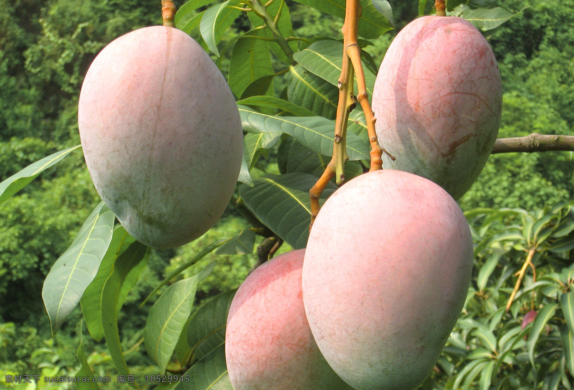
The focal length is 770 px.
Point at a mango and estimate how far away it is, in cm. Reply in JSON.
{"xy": [160, 135], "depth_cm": 36.8}
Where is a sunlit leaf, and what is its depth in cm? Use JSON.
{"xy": [77, 266], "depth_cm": 43.8}
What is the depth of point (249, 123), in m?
0.503
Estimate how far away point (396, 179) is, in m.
0.376
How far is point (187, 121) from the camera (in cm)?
37.3
